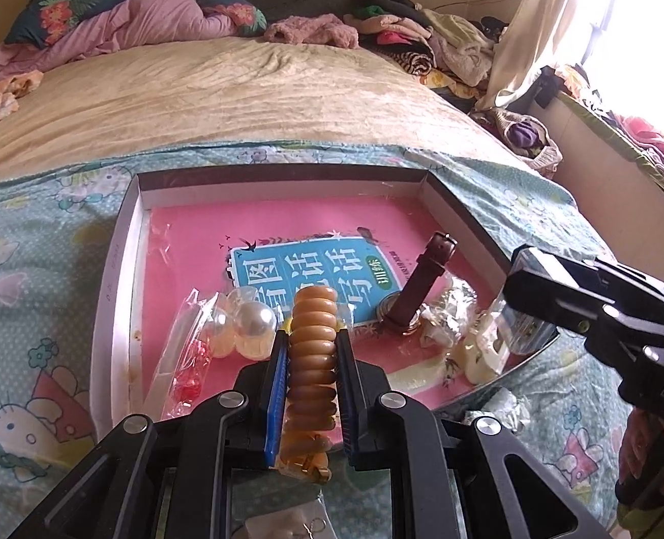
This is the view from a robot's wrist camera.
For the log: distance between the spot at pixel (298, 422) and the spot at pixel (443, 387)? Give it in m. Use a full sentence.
The 3D distance between the spot at pixel (298, 422) and the spot at pixel (443, 387) comes to 0.128 m.
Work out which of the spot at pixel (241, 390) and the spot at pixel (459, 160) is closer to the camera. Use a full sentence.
Of the spot at pixel (241, 390) and the spot at pixel (459, 160), the shallower in depth is the spot at pixel (241, 390).
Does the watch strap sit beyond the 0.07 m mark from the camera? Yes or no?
yes
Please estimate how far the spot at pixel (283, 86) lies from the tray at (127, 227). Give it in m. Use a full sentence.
Between the spot at pixel (283, 86) and the tray at (127, 227), the distance is 0.508 m.
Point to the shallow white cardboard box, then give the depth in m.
(119, 267), 0.169 m
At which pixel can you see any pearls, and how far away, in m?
(254, 321), 0.156 m
